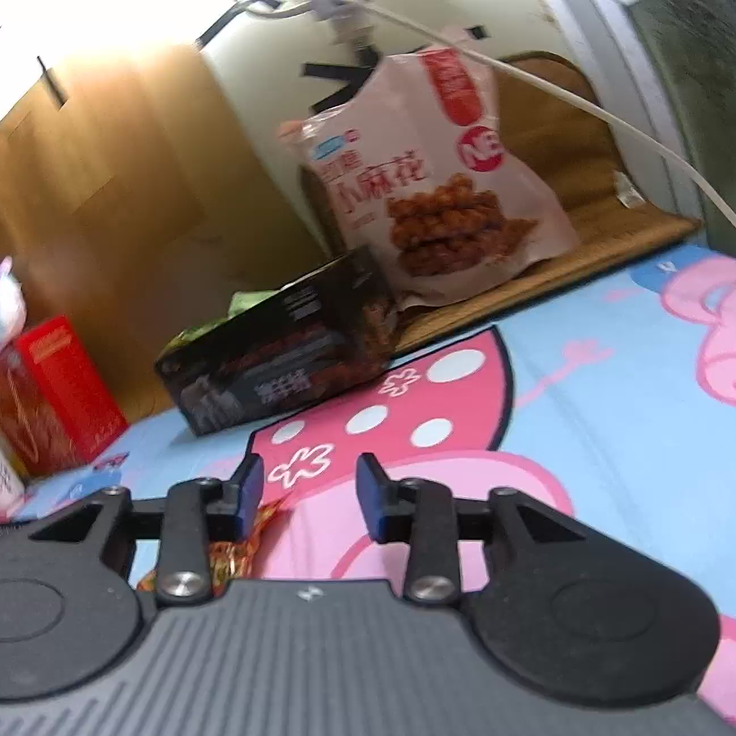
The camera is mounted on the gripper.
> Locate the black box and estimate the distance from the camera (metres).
(284,351), 0.310 metres
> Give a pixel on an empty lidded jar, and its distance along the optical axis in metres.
No empty lidded jar in view, so I can't say.
